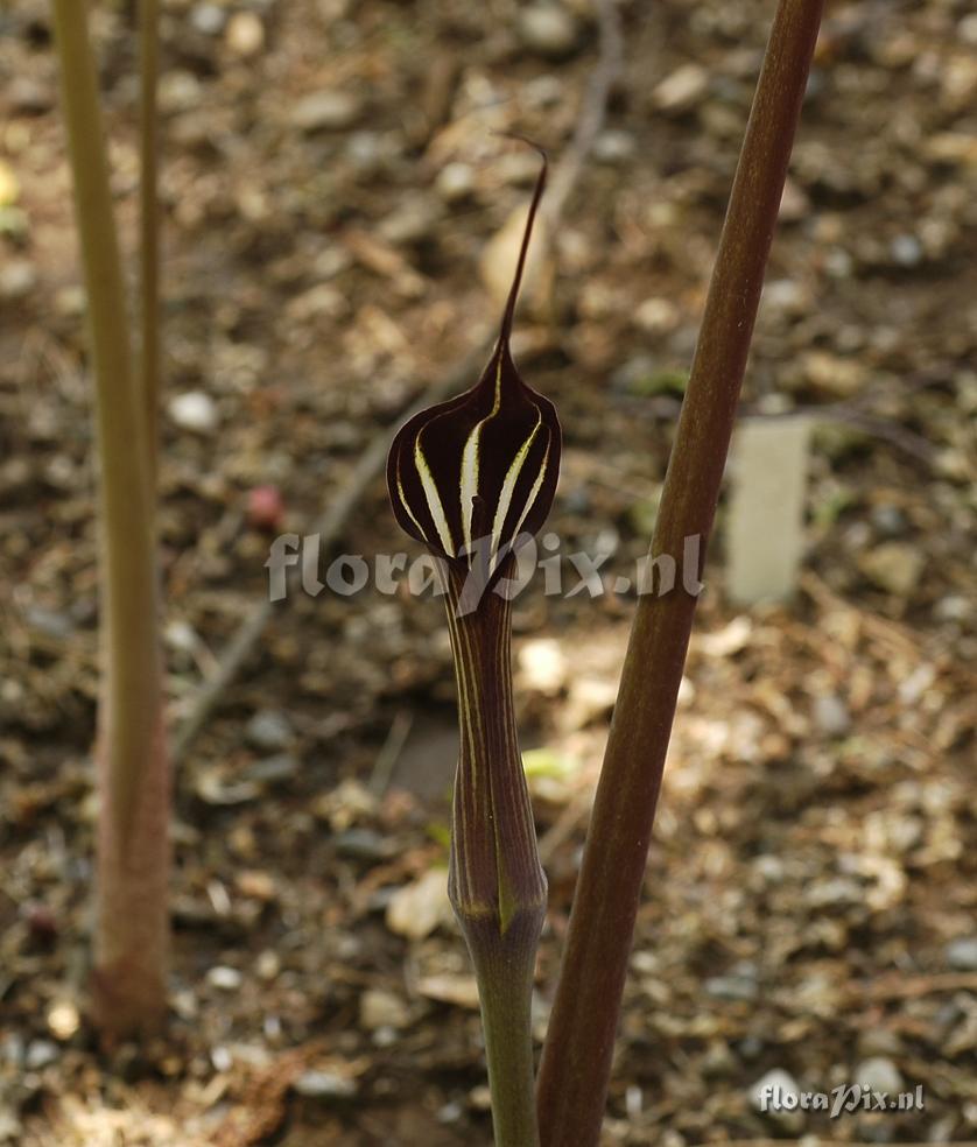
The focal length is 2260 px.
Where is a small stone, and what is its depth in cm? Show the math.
Location: (420, 906)
Endpoints: (395, 933), (447, 872)
Apparent size = sqrt((447 - 395)^2 + (933 - 872)^2) = 80 px
True size ≈ 2.2 cm
Depth = focal length * true size / apparent size = 2260 * 2.2 / 80 = 62.1 cm
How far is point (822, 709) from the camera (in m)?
0.673
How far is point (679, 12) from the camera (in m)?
0.924
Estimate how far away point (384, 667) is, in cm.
70.7
